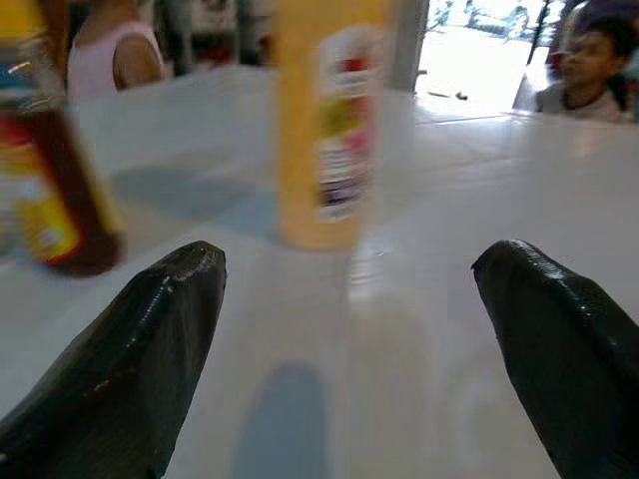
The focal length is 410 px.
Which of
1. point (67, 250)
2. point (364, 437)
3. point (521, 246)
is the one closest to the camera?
point (521, 246)

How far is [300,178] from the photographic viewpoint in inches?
8.40

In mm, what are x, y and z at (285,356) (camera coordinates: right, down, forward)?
(-15, 51, 172)

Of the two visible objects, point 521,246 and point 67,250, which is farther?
point 67,250

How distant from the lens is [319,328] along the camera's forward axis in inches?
7.37

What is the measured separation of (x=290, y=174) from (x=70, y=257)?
11.9 cm

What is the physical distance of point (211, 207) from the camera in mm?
281

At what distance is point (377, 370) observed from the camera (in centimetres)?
16.8

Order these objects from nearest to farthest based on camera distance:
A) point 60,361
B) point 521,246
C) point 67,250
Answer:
point 60,361 < point 521,246 < point 67,250

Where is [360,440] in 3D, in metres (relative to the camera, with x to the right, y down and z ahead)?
(0.014, 0.072, 0.142)

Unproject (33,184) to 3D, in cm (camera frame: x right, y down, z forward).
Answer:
(-13.1, -2.4, 18.5)

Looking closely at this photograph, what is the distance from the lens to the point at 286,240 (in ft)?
0.809

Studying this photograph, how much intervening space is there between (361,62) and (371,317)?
11.9 centimetres

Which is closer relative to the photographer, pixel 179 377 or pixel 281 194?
pixel 179 377

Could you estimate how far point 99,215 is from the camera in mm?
210

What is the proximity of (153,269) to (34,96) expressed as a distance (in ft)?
0.499

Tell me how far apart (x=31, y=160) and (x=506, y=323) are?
0.659 feet

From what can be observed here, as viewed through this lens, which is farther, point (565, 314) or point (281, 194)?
point (281, 194)

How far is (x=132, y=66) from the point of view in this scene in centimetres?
95.1

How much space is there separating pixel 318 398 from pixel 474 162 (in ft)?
1.000

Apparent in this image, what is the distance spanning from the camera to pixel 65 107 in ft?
0.627

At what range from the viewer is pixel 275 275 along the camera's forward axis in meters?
0.218

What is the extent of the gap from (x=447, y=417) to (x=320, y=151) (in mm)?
131
